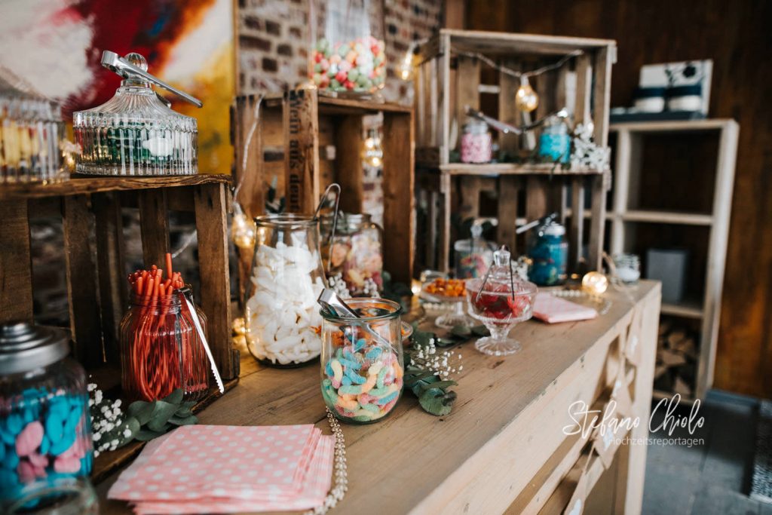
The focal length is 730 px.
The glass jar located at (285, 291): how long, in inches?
close to 8.4 inches
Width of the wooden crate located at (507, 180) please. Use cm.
It measures about 39.5 centimetres.
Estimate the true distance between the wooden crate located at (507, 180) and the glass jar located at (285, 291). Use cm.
The distance is about 70.2 centimetres.
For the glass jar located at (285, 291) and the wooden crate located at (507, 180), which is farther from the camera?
The wooden crate is more distant.
